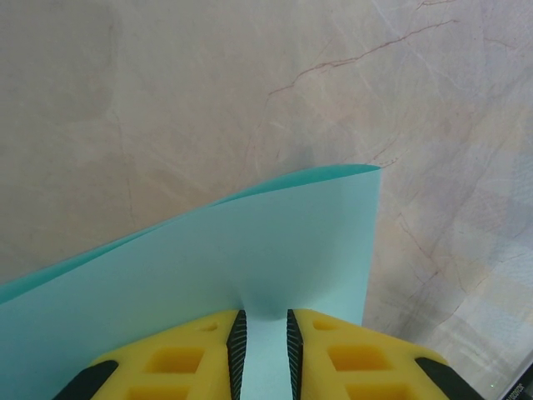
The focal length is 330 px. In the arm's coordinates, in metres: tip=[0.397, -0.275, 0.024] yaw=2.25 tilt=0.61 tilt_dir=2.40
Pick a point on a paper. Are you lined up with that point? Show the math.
Paper: pixel (281, 245)
Spot straight below the gripper: (257, 318)
Offset right in the picture ≈ 0.008 m
Offset up in the picture ≈ 0.022 m
Picture right, in the arm's axes = (cos(yaw), sin(yaw)) = (cos(2.25), sin(2.25)) = (-0.628, 0.778)
Picture up, in the arm's axes = (-sin(yaw), cos(yaw)) = (-0.778, -0.628)
Move = offset right * picture right + offset up * picture up = 0.008 * (-0.628, 0.778) + 0.022 * (-0.778, -0.628) = (-0.022, -0.008) m
Goal = tip + move = (0.397, -0.275) + (-0.022, -0.008) = (0.375, -0.283) m
Length of the move = sqrt((-0.022)^2 + (-0.008)^2) = 0.023 m
Lined up (within 0.02 m)? 0.023 >= 0.02, so no
